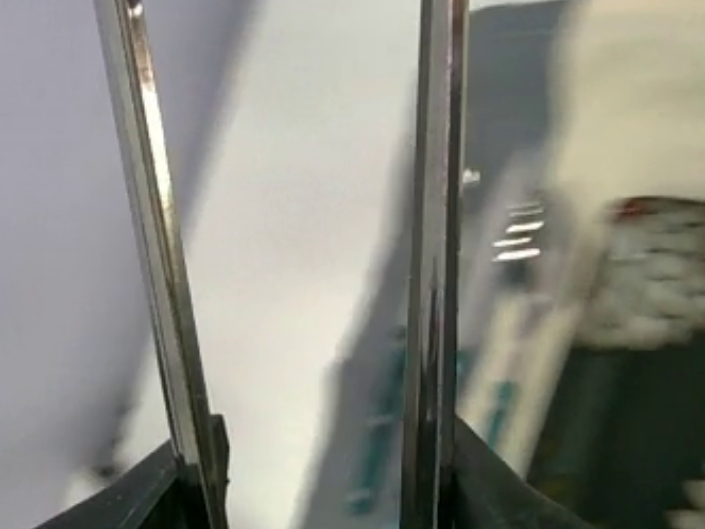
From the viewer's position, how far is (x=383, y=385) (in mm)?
479

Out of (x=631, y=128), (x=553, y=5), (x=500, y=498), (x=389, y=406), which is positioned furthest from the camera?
(x=389, y=406)

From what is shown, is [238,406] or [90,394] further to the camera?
[90,394]

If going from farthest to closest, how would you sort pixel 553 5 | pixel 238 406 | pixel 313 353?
1. pixel 238 406
2. pixel 313 353
3. pixel 553 5

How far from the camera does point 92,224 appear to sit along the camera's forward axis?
73.6 cm

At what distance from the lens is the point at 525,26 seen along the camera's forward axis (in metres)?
0.45

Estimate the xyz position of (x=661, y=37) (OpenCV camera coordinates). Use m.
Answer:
(0.141, -0.103, 0.387)

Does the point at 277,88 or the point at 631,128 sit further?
the point at 277,88

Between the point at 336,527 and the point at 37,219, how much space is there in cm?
38.9

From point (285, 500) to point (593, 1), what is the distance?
1.120ft

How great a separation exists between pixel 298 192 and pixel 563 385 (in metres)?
0.28

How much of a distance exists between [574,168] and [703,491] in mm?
170

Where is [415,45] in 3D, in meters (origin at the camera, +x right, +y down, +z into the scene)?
(0.040, -0.138, 0.543)

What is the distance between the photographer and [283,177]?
62.1 centimetres

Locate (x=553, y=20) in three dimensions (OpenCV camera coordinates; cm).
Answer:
(10.2, -12.4, 43.6)

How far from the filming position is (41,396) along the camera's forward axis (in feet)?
2.42

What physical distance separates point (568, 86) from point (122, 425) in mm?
485

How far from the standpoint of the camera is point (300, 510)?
515 mm

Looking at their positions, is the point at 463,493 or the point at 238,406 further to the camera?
the point at 238,406

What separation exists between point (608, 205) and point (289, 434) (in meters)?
0.26

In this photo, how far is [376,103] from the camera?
0.56 meters

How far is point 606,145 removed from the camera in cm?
41.2

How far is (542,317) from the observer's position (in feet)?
1.35
